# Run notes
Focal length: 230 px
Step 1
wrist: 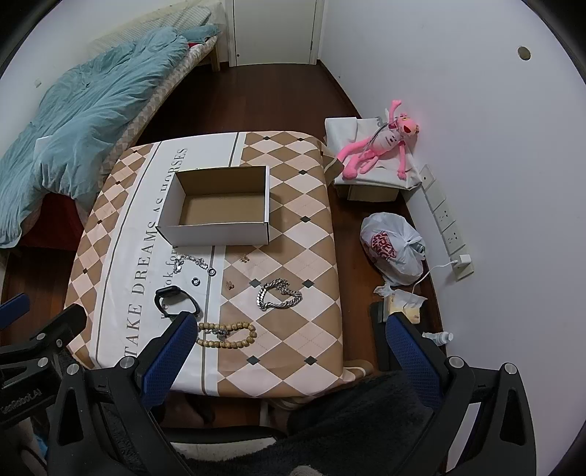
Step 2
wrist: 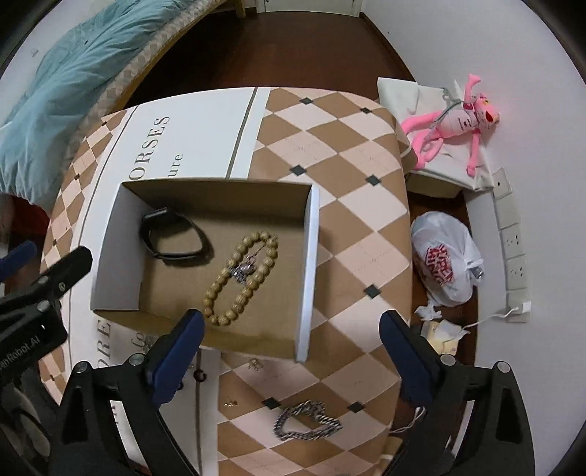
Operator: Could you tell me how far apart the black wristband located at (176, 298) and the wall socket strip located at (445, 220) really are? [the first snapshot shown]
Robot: I'd say 82.4 centimeters.
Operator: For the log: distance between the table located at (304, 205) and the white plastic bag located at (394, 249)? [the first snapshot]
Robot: Looks like 42.2 centimeters.
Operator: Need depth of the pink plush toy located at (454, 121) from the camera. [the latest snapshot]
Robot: It's roughly 47.0 centimeters from the lens.
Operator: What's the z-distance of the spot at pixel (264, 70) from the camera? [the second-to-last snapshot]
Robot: About 172.0 centimeters.
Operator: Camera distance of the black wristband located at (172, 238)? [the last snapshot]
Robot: It's roughly 21.6 centimeters from the lens.
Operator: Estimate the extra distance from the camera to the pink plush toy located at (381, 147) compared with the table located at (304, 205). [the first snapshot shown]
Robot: Something like 39.8 centimeters.
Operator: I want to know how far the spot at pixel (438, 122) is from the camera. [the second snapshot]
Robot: Approximately 50.6 centimeters.
